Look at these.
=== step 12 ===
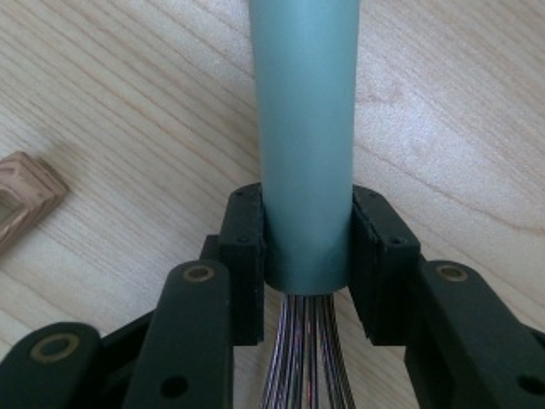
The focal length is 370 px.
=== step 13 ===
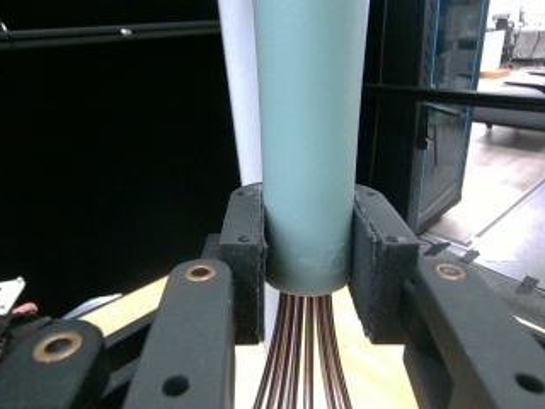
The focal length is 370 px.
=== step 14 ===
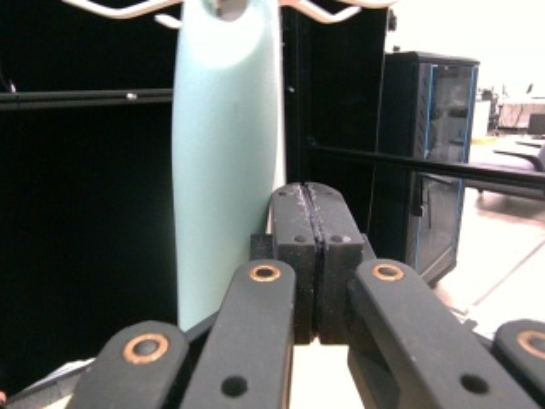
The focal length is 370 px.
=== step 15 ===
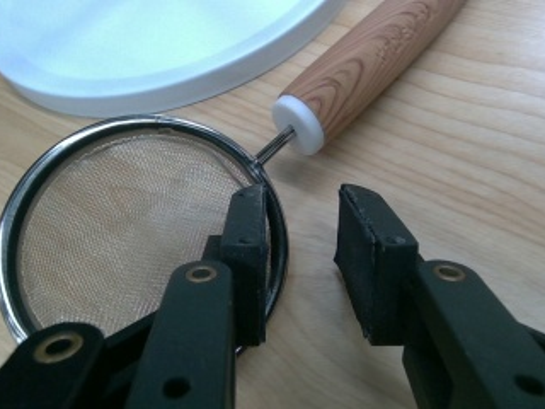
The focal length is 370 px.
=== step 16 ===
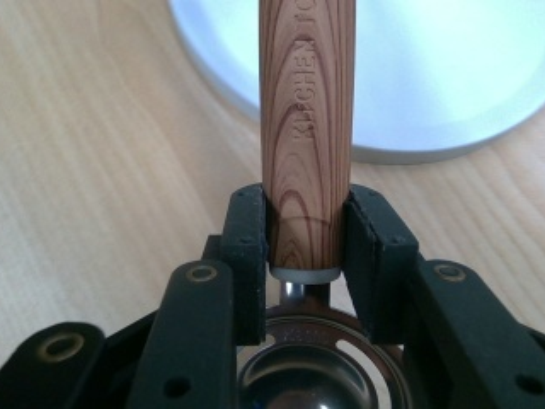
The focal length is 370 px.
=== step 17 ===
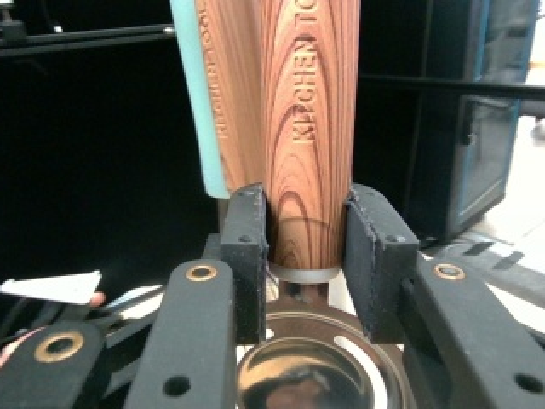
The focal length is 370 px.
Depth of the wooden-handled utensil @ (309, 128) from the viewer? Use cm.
9.2
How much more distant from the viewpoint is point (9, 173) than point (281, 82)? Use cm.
90.0
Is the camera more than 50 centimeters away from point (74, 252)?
yes
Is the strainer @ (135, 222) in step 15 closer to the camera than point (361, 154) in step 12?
no
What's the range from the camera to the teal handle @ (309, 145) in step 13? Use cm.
8.0
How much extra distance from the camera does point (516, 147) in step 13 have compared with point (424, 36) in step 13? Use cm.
164.8
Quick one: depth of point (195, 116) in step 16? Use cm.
16.2
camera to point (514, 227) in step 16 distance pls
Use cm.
15.5
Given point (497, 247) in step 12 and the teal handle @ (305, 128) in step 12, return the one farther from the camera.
point (497, 247) in step 12
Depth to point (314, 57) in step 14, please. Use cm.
137.7
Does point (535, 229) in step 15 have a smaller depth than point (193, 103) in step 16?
yes
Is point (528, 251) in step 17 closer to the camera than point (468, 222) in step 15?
no
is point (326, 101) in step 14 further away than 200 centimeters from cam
no
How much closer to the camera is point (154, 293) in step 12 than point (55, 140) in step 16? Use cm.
4.1
